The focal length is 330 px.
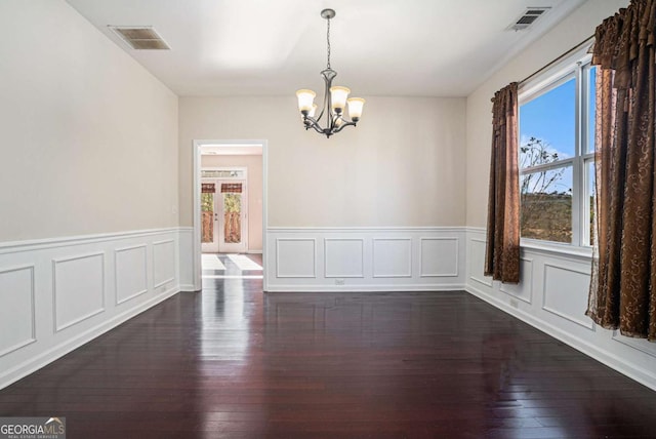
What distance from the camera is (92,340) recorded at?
120 inches

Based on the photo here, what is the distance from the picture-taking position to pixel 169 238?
15.4ft

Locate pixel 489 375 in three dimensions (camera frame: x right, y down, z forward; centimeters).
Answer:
(118, 114, 241)

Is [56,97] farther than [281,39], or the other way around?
[281,39]

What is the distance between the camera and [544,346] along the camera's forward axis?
2.95 metres

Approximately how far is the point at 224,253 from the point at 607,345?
330 inches

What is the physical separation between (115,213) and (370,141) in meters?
3.43

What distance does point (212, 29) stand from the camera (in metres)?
3.16

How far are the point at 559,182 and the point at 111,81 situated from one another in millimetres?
4623

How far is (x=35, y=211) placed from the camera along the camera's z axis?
248cm

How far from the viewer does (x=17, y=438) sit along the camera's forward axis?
1.78 meters

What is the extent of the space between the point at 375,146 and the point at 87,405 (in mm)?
4305

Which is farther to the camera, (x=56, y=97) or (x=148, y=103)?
(x=148, y=103)

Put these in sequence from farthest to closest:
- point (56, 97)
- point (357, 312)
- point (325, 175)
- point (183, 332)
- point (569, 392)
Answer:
point (325, 175) > point (357, 312) > point (183, 332) > point (56, 97) > point (569, 392)

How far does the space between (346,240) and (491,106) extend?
266 centimetres

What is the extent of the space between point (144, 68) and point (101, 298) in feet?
8.95

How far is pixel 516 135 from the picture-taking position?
365 cm

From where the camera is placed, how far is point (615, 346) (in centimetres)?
251

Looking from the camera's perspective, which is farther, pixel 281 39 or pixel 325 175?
pixel 325 175

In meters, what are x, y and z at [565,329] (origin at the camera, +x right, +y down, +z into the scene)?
(2.16, 1.01, 3.01)

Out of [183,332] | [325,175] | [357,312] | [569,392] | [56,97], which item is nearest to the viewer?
[569,392]

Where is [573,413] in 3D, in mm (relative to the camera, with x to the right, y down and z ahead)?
(1464, 1158, 1969)

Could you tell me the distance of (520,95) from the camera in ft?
12.3
